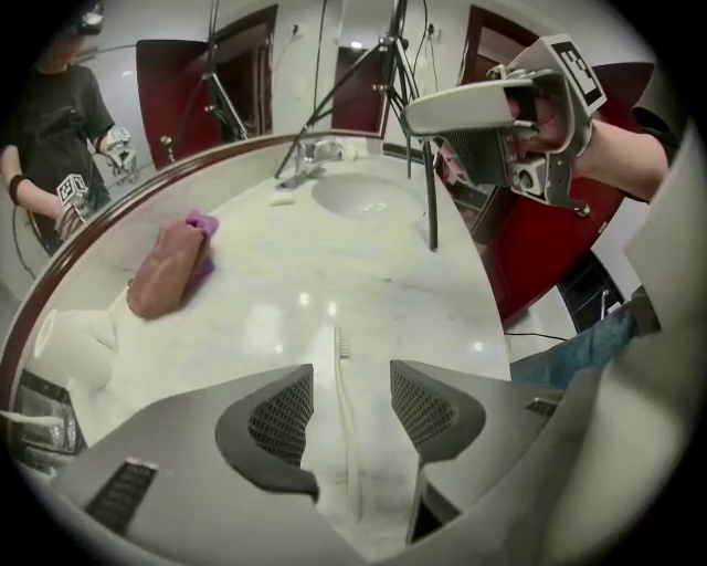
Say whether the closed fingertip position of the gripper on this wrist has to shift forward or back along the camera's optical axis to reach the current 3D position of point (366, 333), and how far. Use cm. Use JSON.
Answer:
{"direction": "forward", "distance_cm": 6.8}

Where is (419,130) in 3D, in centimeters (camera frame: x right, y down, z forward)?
(5.2, -11.0, 9.2)

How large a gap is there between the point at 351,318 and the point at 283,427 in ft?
0.431

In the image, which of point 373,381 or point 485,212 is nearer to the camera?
point 373,381

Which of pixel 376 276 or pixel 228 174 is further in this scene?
pixel 228 174

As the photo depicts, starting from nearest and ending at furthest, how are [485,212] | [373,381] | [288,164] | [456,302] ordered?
[373,381] → [456,302] → [288,164] → [485,212]

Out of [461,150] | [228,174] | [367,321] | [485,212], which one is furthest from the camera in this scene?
[485,212]

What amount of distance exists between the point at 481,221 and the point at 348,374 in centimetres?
250.4

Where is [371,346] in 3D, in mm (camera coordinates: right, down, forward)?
(24, 70, 168)

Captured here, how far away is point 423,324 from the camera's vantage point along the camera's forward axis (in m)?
0.192

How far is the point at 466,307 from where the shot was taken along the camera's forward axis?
8.42 inches

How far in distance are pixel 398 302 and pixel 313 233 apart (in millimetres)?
186

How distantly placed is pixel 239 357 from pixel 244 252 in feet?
0.545

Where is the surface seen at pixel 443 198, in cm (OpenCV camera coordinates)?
(34.4, -29.7, 52.1)

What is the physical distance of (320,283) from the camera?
21.7 centimetres

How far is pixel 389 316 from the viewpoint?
19.4 cm

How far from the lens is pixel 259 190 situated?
1.316 ft

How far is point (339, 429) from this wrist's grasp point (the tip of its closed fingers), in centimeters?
7.7

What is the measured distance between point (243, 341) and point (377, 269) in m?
0.196

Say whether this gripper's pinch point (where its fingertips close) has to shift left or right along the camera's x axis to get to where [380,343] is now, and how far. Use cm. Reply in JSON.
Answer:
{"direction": "right", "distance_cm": 2.6}

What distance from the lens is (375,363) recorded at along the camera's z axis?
157 millimetres

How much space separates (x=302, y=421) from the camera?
0.085 metres

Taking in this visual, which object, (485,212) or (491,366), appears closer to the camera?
(491,366)

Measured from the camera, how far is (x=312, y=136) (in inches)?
21.97

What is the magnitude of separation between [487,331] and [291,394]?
0.838 feet

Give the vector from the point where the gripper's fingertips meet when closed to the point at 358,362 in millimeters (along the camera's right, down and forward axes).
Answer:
(2, 29, 47)

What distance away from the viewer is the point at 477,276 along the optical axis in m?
0.262
